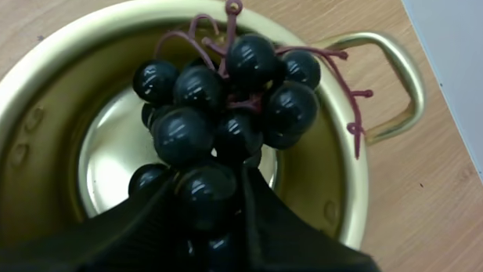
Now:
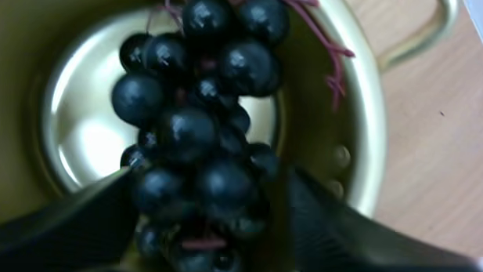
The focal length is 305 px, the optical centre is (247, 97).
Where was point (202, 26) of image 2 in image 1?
moved
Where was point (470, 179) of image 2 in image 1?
[447, 250]
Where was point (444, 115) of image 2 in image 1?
[423, 187]
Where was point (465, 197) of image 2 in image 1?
[442, 268]
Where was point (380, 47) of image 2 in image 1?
[369, 123]
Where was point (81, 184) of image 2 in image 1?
[98, 211]
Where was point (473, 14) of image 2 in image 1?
[449, 102]
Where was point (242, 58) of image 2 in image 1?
moved
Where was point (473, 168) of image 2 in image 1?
[450, 240]
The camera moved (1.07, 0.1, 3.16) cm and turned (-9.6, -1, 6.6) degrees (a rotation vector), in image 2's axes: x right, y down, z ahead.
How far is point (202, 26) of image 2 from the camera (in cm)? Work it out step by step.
In image 1: it moved, so can't triangulate
Estimated depth ≈ 10.4 cm
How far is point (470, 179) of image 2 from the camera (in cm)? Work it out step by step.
In image 1: (447, 250)
Lens distortion: small
With the camera's turn undone = (447, 250) rotated by (9.6, 1, -6.6) degrees = (455, 169)
Parallax in x = 455 - 470 = -15 px
Pixels from centre = 455 - 247 = 208 px
Depth = (focal length · move right - pixels from centre · move ahead) / parallax = (305 · 1.07 - 208 · 3.16) / (-15) = (326.35 - 657.28) / (-15) = -330.93 / (-15) = 22.1 cm
